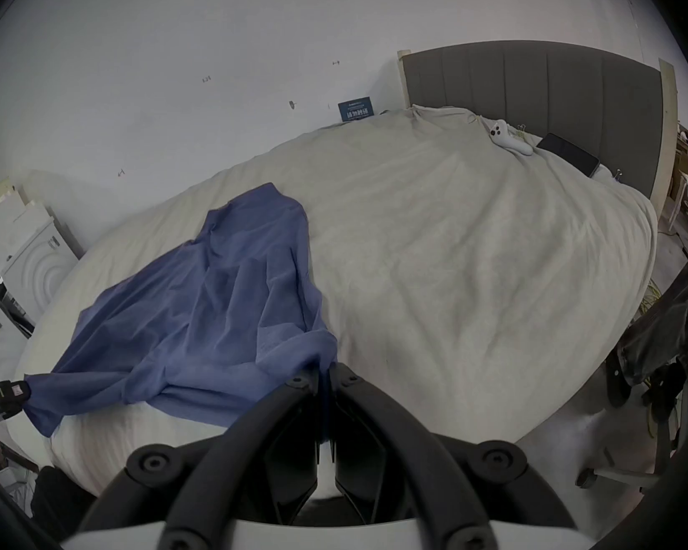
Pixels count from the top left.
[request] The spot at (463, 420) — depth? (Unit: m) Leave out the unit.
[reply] 0.145
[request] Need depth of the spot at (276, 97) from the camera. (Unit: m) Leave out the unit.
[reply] 0.881
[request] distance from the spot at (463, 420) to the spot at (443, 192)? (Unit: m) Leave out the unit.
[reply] 0.341
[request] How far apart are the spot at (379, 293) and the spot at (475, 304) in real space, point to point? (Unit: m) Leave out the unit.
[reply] 0.102
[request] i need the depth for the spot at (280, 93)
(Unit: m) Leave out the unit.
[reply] 0.876
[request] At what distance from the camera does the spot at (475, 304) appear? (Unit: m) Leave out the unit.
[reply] 0.213
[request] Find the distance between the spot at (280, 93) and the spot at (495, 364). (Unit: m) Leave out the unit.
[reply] 1.242
